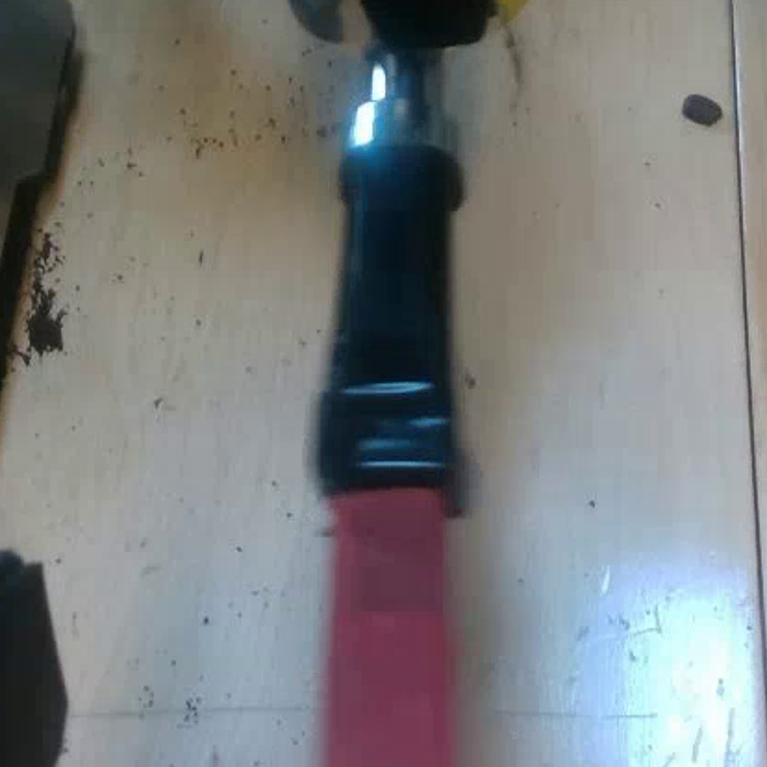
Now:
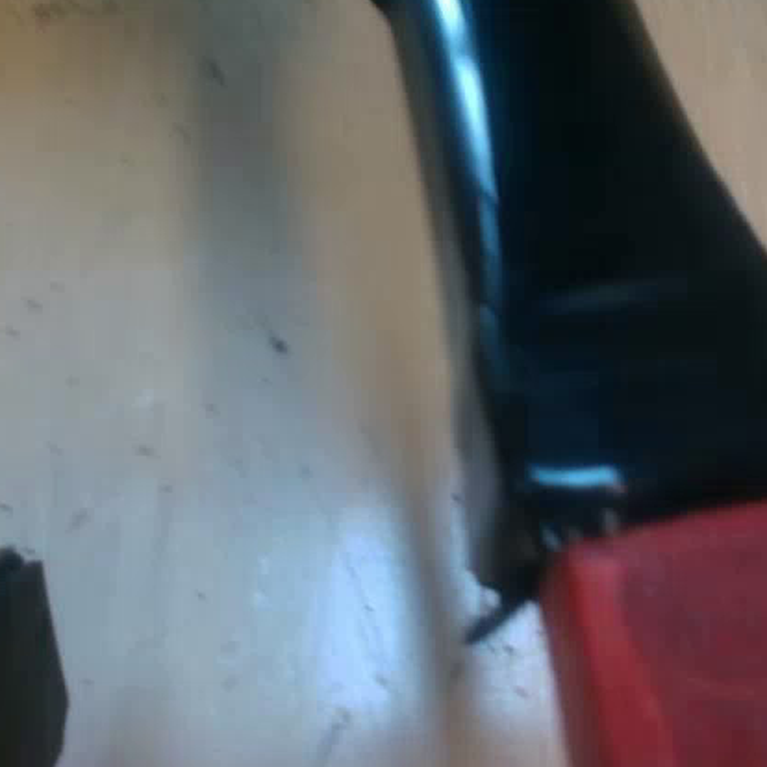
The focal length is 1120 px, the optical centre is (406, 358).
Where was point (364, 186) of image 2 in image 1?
[543, 263]
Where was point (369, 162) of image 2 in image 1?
[549, 245]
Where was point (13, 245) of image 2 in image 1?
[292, 300]
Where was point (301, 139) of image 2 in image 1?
[499, 228]
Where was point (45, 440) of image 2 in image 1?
[301, 437]
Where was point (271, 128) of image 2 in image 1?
[478, 219]
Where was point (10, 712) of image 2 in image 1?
on the gripper
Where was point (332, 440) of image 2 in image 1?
[501, 451]
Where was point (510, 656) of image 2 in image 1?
[620, 624]
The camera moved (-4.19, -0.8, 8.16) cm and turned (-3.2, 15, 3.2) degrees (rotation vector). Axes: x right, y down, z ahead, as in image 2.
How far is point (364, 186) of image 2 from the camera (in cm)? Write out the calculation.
Same point in image 1: (543, 263)
Lens distortion: small
Corrected for the turn = (543, 263) rotated by (3.2, -15, -3.2) degrees = (241, 200)
Parallax in x = 241 - 364 = -123 px
Pixels from centre = 241 - 406 = -165 px
Depth = (focal length · move right - pixels from centre · move ahead) / parallax = (1120 · (-4.19) - (-165) · 8.16) / (-123) = (-4692.8 - (-1346.4)) / (-123) = -3346.4 / (-123) = 27.2 cm
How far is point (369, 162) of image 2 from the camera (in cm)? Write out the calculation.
Same point in image 1: (549, 245)
Lens distortion: small
Corrected for the turn = (549, 245) rotated by (3.2, -15, -3.2) degrees = (246, 181)
Parallax in x = 246 - 369 = -123 px
Pixels from centre = 246 - 406 = -160 px
Depth = (focal length · move right - pixels from centre · move ahead) / parallax = (1120 · (-4.19) - (-160) · 8.16) / (-123) = (-4692.8 - (-1305.6)) / (-123) = -3387.2 / (-123) = 27.5 cm
